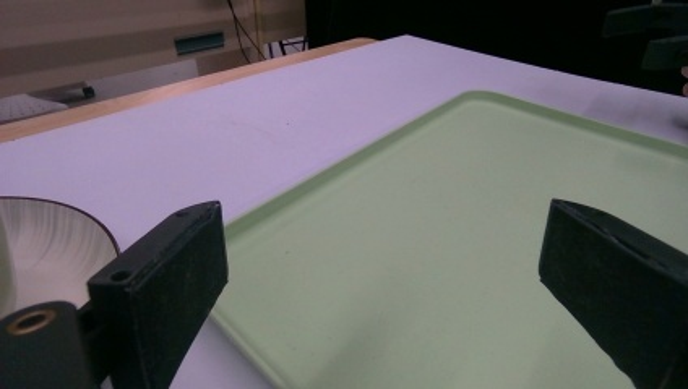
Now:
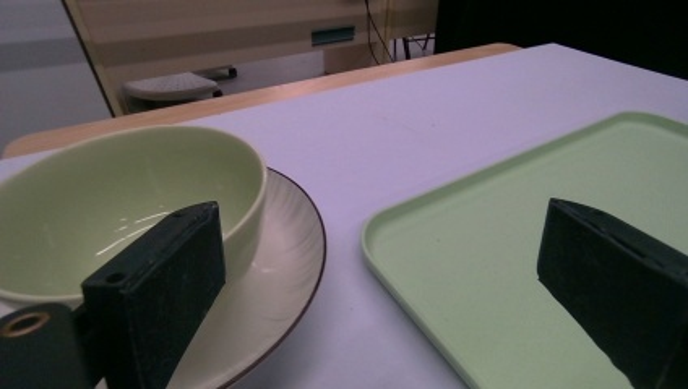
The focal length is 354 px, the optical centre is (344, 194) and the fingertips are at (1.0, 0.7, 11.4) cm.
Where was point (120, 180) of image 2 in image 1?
out of view
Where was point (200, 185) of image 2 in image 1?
out of view
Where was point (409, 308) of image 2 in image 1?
[246, 347]
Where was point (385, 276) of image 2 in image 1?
[221, 308]
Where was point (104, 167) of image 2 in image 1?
out of view
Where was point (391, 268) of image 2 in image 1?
[232, 297]
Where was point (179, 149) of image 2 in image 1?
out of view
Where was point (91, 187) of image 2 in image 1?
out of view
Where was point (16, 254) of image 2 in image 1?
out of view
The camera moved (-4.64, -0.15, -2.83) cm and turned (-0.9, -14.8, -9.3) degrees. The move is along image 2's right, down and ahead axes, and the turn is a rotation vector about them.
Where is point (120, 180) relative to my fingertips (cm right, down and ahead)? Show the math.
Match in image 1: out of view, so can't triangulate
Estimated depth ≈ 20.1 cm
Right of the camera = (x - centre x) · depth / focal length = (120 - 344) · 20.1 / 354 = -12.7 cm
Down from the camera = (y - centre y) · depth / focal length = (180 - 194) · 20.1 / 354 = -0.8 cm
Offset = (right, down, depth) - fingertips = (-12.7, -0.8, 20.1) - (1.0, 0.7, 11.4) = (-13.7, -1.5, 8.7) cm
Between the fingers? no
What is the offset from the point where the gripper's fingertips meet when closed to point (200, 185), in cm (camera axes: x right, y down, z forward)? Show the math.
Match in image 1: out of view, so can't triangulate
Estimated depth ≈ 21.2 cm
Right of the camera = (x - centre x) · depth / focal length = (200 - 344) · 21.2 / 354 = -8.6 cm
Down from the camera = (y - centre y) · depth / focal length = (185 - 194) · 21.2 / 354 = -0.5 cm
Offset = (right, down, depth) - fingertips = (-8.6, -0.5, 21.2) - (1.0, 0.7, 11.4) = (-9.6, -1.2, 9.8) cm
Between the fingers? no
